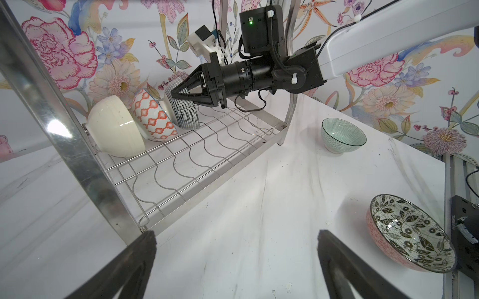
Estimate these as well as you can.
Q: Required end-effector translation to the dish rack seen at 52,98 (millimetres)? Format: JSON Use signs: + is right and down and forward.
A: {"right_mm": -147, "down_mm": -58, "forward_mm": 76}
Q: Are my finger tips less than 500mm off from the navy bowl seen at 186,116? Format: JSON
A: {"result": true}
